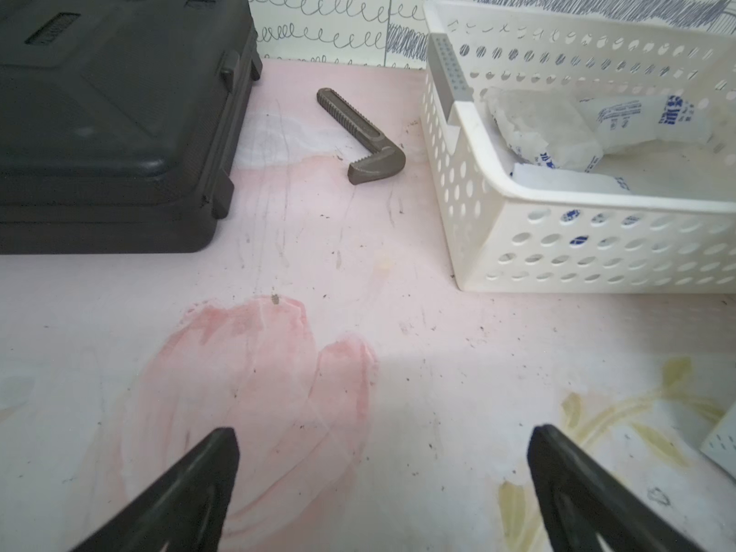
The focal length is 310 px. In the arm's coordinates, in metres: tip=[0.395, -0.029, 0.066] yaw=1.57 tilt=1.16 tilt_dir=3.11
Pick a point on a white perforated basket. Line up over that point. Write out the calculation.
White perforated basket: at (725, 221)
Going straight down, the gripper lands at: (374, 471)
Offset right in the image: about 0.155 m
Offset up in the image: about 0.084 m
Image right, in the arm's axes = (cos(yaw), sin(yaw)) = (cos(1.57), sin(1.57)) = (0.001, 1.000)
Image up, in the arm's axes = (-sin(yaw), cos(yaw)) = (-1.000, 0.001)
Move = offset right * image right + offset up * image up = 0.155 * (0.001, 1.000) + 0.084 * (-1.000, 0.001) = (-0.084, 0.155) m
Goal = tip + move = (0.395, -0.029) + (-0.084, 0.155) = (0.311, 0.126) m
Distance to move = sqrt((-0.084)^2 + 0.155^2) = 0.176 m
Lined up already (within 0.02 m)? 0.176 >= 0.02, so no
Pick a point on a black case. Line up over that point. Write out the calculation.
Black case: at (99, 93)
Going straight down, the gripper lands at: (374, 471)
Offset right in the image: about -0.145 m
Offset up in the image: about 0.141 m
Image right, in the arm's axes = (cos(yaw), sin(yaw)) = (cos(1.57), sin(1.57)) = (0.001, 1.000)
Image up, in the arm's axes = (-sin(yaw), cos(yaw)) = (-1.000, 0.001)
Move = offset right * image right + offset up * image up = -0.145 * (0.001, 1.000) + 0.141 * (-1.000, 0.001) = (-0.141, -0.145) m
Goal = tip + move = (0.395, -0.029) + (-0.141, -0.145) = (0.254, -0.174) m
Distance to move = sqrt((-0.141)^2 + (-0.145)^2) = 0.202 m
Lined up already (within 0.02 m)? 0.202 >= 0.02, so no
